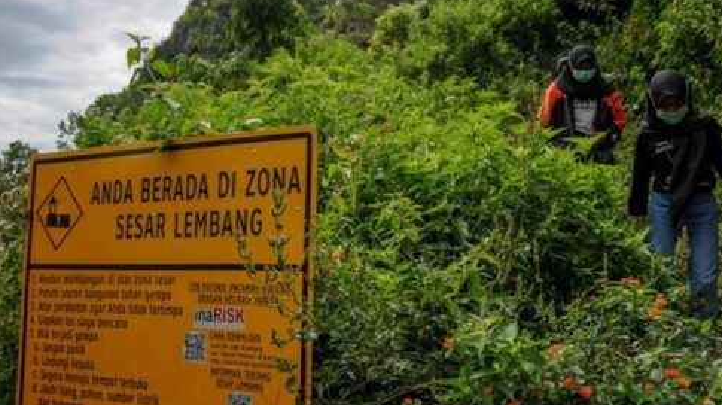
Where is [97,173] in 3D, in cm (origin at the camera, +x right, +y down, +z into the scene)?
(-97, -11, 293)

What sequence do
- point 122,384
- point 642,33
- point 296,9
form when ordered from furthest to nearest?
point 296,9, point 642,33, point 122,384

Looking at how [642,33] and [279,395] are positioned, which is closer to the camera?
[279,395]

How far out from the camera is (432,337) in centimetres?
253

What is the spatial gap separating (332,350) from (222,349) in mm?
351

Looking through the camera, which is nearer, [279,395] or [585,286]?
[279,395]

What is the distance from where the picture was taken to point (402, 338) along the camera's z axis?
2.46m

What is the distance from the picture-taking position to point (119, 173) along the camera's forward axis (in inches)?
113

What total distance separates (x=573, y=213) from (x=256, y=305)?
162cm

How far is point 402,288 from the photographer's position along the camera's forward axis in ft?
8.91

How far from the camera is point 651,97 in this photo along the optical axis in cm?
440

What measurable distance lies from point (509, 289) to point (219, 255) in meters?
1.24

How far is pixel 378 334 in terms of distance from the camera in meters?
2.41

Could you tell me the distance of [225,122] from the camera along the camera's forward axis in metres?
3.83

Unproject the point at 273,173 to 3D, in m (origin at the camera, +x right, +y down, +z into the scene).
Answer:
(-0.27, -0.09, 2.40)

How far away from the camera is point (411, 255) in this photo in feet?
9.89

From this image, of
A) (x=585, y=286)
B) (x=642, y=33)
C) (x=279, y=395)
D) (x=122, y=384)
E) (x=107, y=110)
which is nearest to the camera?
(x=279, y=395)

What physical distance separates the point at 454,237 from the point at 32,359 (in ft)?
5.61

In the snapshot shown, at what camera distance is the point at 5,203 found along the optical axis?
3995 millimetres

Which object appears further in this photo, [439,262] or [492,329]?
[439,262]

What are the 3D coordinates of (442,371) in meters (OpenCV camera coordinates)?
(0.26, 0.53, 2.43)

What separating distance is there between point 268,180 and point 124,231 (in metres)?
0.69

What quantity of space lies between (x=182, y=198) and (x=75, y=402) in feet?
2.78
